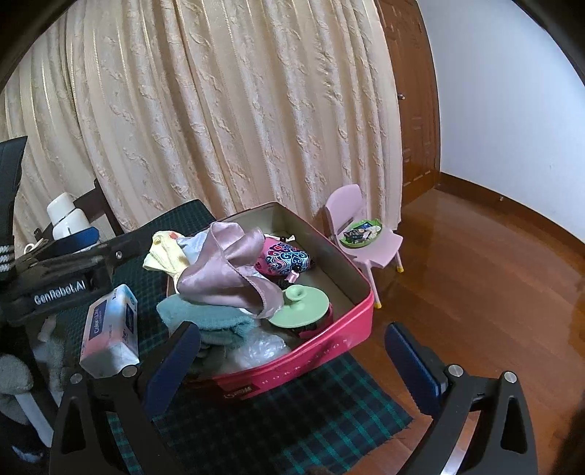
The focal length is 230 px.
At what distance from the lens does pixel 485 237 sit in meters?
1.290

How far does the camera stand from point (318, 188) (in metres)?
1.041

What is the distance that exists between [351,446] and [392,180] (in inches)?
53.40

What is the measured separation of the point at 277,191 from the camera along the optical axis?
0.885 meters

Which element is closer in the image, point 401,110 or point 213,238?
point 213,238

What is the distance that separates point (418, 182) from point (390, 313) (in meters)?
1.341

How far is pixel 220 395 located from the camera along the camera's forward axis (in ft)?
0.456

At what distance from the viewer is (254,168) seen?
0.824 metres

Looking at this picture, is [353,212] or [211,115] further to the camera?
[353,212]

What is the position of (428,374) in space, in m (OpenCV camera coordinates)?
(0.049, 0.048, 0.059)

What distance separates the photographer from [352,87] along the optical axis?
898 millimetres

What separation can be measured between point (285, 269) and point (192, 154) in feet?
2.211

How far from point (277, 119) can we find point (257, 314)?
2.754 feet

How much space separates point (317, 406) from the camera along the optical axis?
0.146m

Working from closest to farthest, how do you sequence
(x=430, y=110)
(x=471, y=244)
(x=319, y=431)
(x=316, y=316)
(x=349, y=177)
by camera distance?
(x=319, y=431) < (x=316, y=316) < (x=349, y=177) < (x=471, y=244) < (x=430, y=110)

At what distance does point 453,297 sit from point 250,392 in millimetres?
1257

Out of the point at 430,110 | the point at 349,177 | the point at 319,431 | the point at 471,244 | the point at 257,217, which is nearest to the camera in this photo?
the point at 319,431

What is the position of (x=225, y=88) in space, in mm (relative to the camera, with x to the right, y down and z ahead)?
(-232, -534, 647)

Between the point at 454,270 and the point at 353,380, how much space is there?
4.469 ft

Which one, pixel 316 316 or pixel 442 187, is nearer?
pixel 316 316

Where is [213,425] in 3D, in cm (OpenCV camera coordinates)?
(-7.2, 16.4, 13.9)

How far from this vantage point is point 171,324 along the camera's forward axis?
0.514 ft

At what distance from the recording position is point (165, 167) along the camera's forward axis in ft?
2.152
